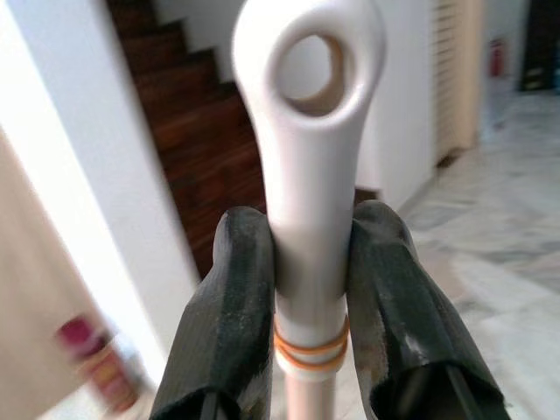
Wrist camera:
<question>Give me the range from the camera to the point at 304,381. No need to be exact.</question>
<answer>11 cm</answer>
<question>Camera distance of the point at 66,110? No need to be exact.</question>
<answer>57 cm</answer>
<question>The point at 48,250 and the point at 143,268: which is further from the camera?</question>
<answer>the point at 48,250</answer>
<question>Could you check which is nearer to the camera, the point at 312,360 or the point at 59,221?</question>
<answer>the point at 312,360</answer>
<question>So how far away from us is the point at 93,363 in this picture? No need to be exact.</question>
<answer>84 cm</answer>
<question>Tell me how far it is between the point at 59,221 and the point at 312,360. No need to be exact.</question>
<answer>91 cm</answer>
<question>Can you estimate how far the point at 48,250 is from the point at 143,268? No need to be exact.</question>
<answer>37 cm</answer>
